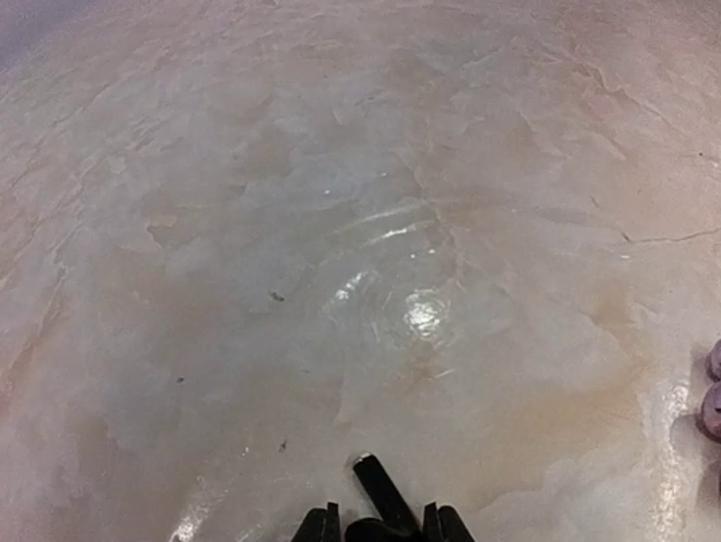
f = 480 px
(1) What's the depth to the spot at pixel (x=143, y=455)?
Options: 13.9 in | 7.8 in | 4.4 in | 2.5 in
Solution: 4.4 in
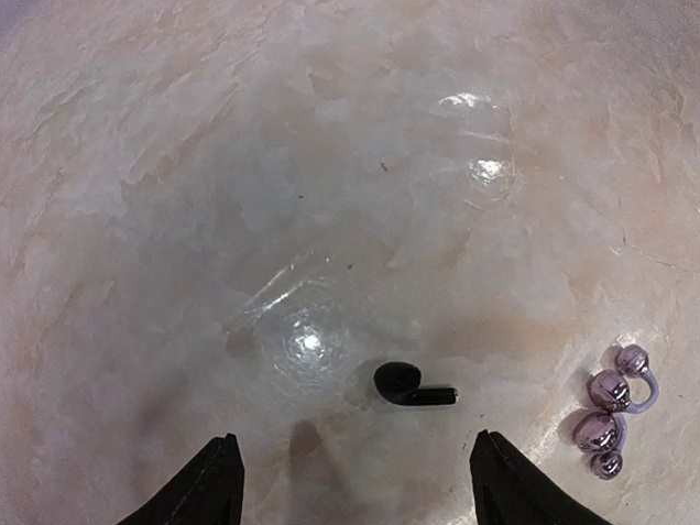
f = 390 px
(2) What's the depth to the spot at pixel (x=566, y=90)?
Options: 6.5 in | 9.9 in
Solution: 6.5 in
